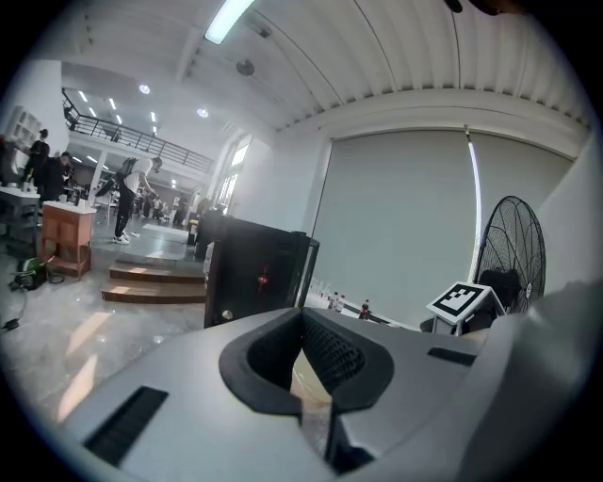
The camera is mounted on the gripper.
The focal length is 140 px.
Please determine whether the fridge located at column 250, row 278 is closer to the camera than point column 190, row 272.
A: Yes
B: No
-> A
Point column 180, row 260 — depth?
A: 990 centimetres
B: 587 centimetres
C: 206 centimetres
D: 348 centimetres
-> C
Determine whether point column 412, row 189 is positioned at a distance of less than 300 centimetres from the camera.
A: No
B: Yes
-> B
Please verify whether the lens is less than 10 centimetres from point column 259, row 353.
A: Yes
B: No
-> A
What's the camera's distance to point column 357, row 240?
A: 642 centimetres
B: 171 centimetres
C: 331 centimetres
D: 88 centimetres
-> B
